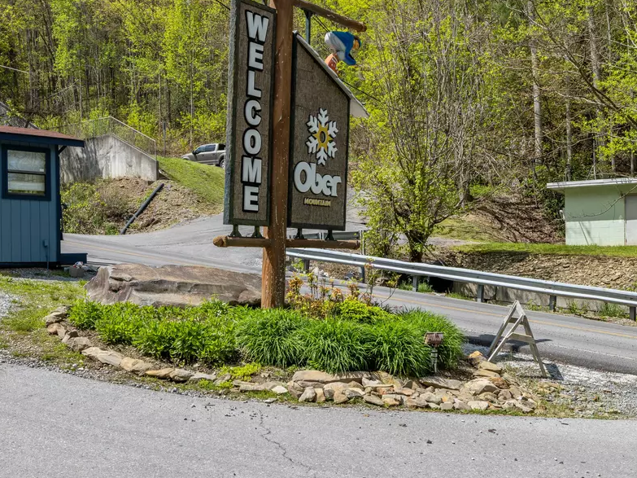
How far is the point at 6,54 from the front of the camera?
2098 inches

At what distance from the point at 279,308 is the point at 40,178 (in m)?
7.04

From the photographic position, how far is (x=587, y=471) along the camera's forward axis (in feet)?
18.0

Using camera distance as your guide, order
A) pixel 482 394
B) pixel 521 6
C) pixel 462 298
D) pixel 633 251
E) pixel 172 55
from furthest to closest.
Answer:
pixel 172 55 → pixel 521 6 → pixel 633 251 → pixel 462 298 → pixel 482 394

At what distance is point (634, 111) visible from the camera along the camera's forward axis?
63.1ft

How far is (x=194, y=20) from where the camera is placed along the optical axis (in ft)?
172

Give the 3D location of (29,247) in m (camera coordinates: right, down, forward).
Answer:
(-5.51, 0.16, 13.72)

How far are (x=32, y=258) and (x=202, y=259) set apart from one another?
25.6ft

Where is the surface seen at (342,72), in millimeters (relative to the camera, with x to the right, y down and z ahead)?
(749, -5450, 24324)

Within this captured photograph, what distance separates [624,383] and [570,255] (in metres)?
14.7

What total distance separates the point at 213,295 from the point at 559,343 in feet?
18.4

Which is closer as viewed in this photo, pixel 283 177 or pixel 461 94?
pixel 283 177

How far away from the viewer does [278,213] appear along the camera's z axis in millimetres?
9234

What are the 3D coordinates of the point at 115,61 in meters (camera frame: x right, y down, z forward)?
(-16.28, -14.16, 58.69)

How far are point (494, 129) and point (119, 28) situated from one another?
42053 mm

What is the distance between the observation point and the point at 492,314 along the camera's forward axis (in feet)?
47.3

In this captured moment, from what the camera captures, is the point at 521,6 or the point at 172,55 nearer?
the point at 521,6

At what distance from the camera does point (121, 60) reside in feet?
191

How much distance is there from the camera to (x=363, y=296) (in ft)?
33.7

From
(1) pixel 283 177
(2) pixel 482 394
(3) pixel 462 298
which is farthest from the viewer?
(3) pixel 462 298

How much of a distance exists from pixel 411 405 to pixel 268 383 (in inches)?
57.2

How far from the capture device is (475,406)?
7282mm

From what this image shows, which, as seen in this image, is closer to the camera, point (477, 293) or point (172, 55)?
point (477, 293)
